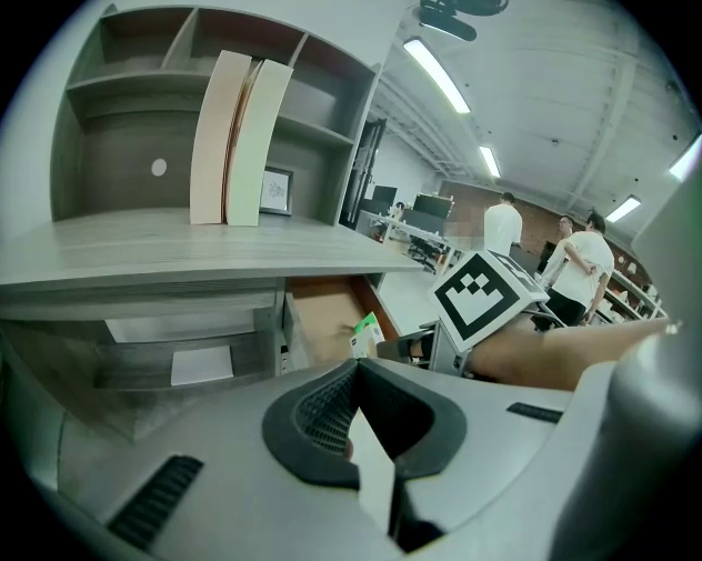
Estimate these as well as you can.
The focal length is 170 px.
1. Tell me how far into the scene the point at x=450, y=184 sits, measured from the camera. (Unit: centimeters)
approximately 399.8 cm
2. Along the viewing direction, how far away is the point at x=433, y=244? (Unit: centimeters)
approximately 307.2 cm
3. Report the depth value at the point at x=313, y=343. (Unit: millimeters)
approximately 284 mm
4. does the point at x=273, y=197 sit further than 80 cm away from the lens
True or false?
false
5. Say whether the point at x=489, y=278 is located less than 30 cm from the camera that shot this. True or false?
true
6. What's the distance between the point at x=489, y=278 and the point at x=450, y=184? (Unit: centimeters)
approximately 547.3 cm
